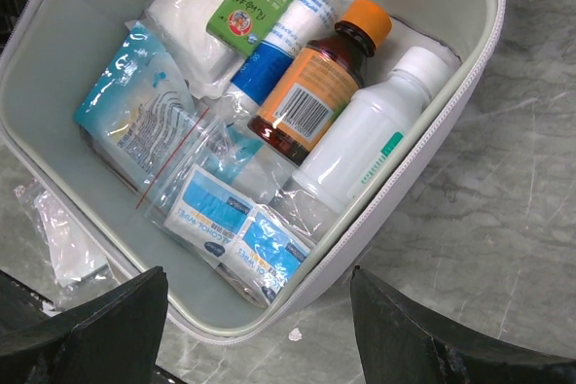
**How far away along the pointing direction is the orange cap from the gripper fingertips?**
15 cm.

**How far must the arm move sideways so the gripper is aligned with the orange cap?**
Right 6 cm.

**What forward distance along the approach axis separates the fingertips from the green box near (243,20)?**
18 cm.

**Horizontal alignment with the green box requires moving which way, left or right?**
Left.

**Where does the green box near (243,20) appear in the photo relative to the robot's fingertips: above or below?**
Above.

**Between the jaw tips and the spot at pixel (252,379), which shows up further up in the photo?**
The jaw tips.

